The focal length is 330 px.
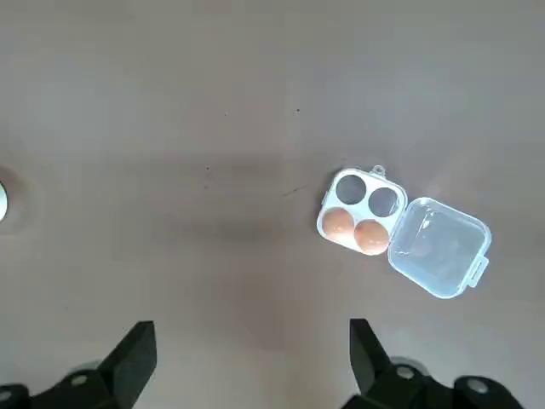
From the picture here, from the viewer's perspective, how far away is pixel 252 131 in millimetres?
470

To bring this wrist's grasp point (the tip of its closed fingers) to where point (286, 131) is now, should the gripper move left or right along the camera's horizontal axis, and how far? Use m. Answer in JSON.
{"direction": "right", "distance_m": 0.027}

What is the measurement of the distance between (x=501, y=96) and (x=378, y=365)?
0.450 m

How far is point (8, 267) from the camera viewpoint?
0.568 m

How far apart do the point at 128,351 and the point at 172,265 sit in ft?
1.405

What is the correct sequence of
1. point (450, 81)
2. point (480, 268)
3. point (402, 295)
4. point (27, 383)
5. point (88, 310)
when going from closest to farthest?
point (480, 268)
point (450, 81)
point (402, 295)
point (88, 310)
point (27, 383)

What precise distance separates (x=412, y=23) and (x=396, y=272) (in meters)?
0.337

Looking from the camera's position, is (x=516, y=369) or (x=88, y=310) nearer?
(x=516, y=369)

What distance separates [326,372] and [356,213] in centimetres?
27.8

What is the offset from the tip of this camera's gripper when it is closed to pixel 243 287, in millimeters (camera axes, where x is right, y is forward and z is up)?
(-38, 365, -74)

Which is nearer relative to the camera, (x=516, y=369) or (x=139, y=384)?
(x=139, y=384)

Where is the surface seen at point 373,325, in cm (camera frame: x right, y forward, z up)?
(15.4, 50.6, -18.5)

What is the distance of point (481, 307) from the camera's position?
18.88 inches

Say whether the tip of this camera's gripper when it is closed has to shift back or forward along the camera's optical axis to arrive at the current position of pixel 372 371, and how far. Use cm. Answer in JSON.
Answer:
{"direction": "back", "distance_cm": 4.9}

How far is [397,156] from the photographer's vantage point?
451 mm

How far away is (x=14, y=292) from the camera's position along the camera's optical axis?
577 millimetres

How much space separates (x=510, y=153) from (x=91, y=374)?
20.15 inches

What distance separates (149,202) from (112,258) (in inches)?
4.71

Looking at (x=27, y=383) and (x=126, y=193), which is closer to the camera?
(x=126, y=193)

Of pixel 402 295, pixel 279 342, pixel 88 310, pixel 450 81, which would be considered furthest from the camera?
pixel 88 310

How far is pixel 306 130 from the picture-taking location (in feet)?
1.509

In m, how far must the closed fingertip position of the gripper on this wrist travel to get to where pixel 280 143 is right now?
0.344

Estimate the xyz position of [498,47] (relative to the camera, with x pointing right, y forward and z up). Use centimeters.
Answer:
(28.2, 41.0, 19.9)

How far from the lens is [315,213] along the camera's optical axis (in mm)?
482

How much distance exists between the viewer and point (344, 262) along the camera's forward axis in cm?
49.2

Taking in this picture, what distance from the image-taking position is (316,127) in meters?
0.457

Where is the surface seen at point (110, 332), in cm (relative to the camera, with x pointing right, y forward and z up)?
(-28.4, 56.9, -22.0)
